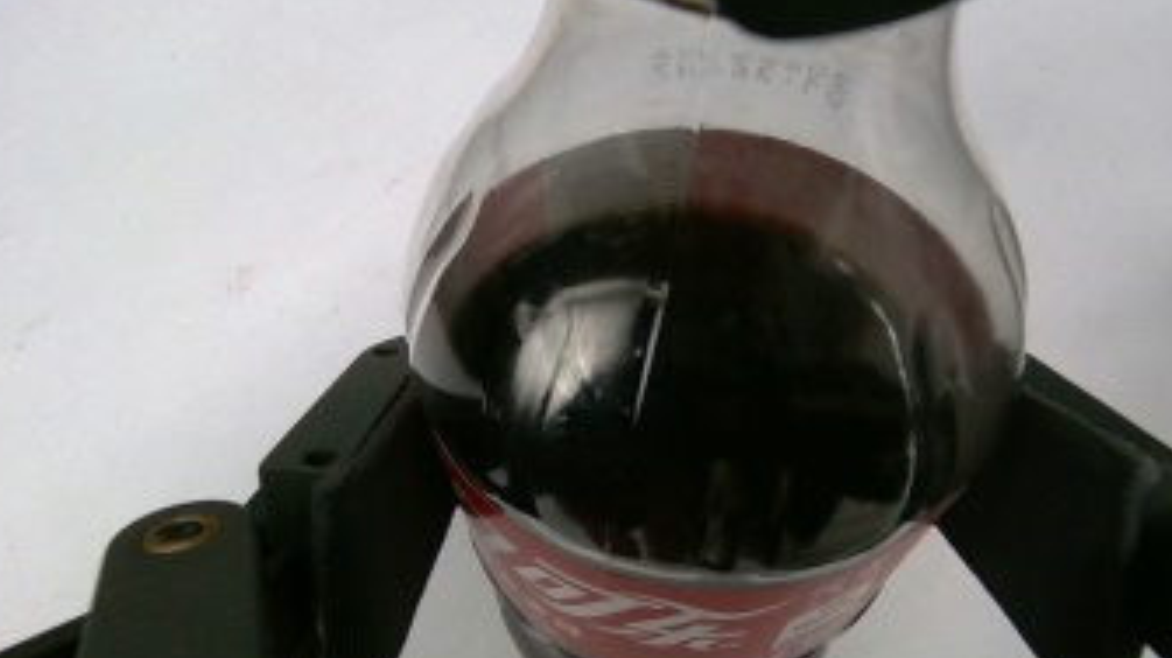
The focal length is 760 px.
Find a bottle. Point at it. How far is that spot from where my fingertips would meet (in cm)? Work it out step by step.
Where the fingertips would meet: at (698, 425), depth ≈ 11.4 cm
Bottle: at (718, 299), depth ≈ 7.0 cm
Forward = object depth - fingertip depth = 7.0 - 11.4 = -4.4 cm
Right of the fingertips ≈ -0.2 cm
Down from the fingertips ≈ -1.4 cm
Straight-line distance = √(forward² + right² + down²) = √((-4.4)² + (-0.2)² + (-1.4)²) = 4.6 cm
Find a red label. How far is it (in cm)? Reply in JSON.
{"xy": [662, 628], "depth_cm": 8.1}
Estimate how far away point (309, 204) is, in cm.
25.1
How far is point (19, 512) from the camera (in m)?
0.192
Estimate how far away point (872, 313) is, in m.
0.072
